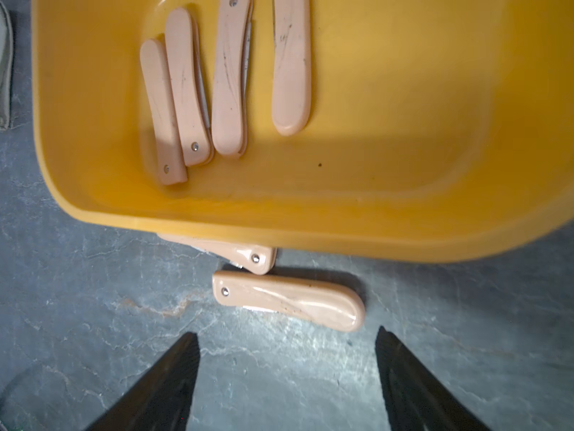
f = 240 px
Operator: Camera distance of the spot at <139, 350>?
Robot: Roughly 20.8 centimetres
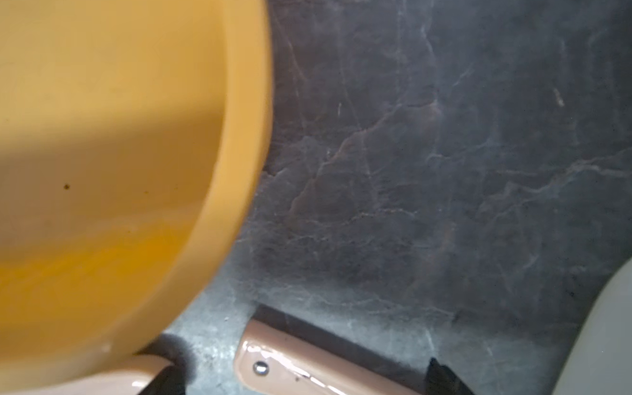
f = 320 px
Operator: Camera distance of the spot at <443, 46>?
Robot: Roughly 10.6 centimetres
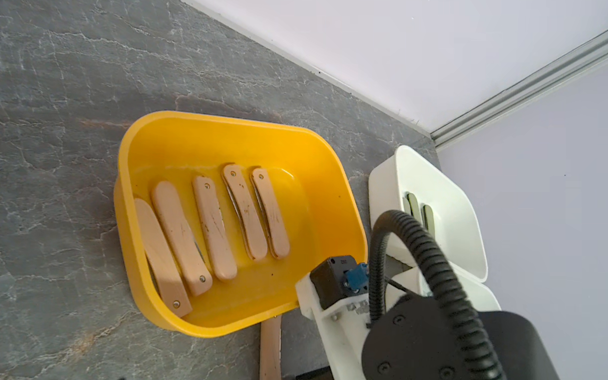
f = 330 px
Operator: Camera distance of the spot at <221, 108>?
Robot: Roughly 39.6 centimetres
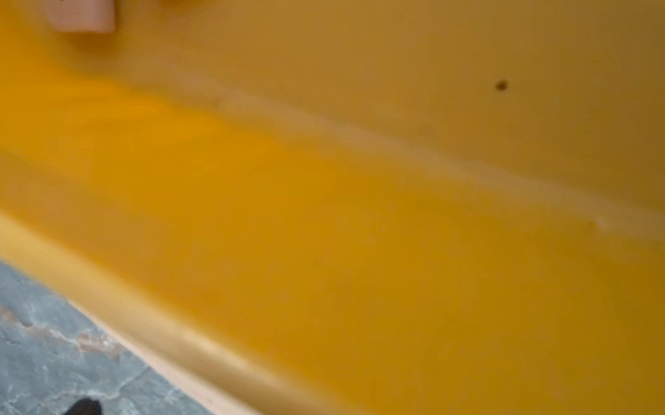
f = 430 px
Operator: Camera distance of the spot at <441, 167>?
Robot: Roughly 9.1 centimetres
